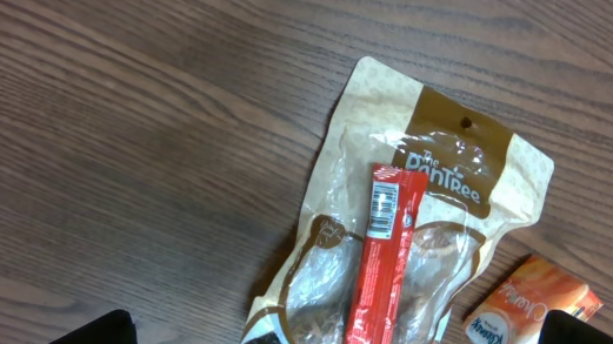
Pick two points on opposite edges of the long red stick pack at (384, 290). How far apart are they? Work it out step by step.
Real size ≈ 2.8 cm
Edge pixels: (356, 285), (400, 293)
Size in pixels = √((400 - 356)² + (293 - 285)²) = 45 px
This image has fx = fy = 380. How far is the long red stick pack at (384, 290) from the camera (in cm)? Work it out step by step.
Distance = focal length · real size / size in pixels = 380 · 2.8 / 45 = 23.6 cm
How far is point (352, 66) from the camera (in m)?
0.235
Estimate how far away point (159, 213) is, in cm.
23.9
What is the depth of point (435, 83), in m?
0.245
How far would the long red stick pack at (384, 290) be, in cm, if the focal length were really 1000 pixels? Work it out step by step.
Distance = focal length · real size / size in pixels = 1000 · 2.8 / 45 = 62.2 cm
